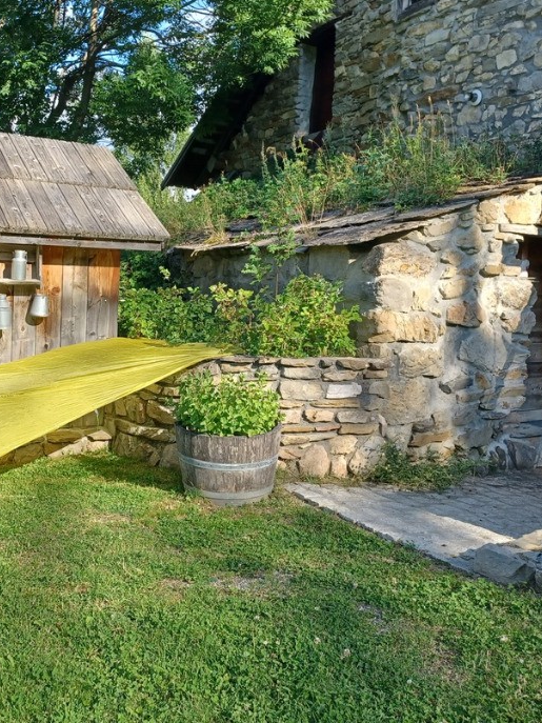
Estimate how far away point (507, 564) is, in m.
3.844
